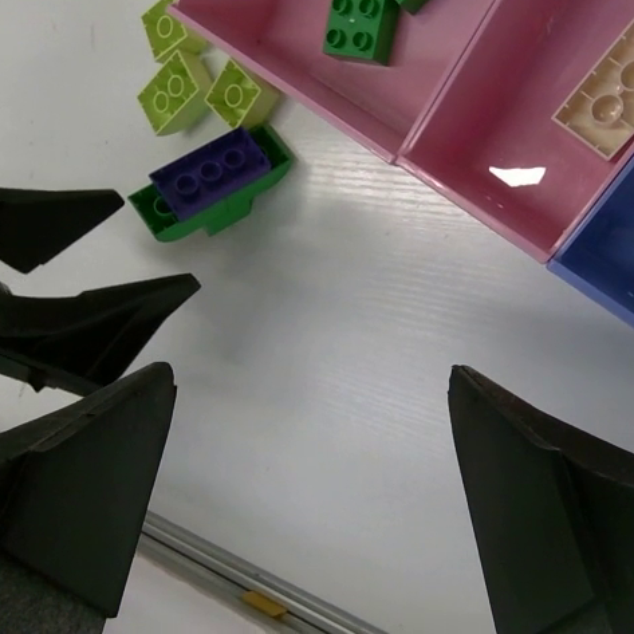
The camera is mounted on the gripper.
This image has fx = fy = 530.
required lateral move for the large pink tray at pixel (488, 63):
right
fingertips to the large pink tray along approach axis:
14.1 cm
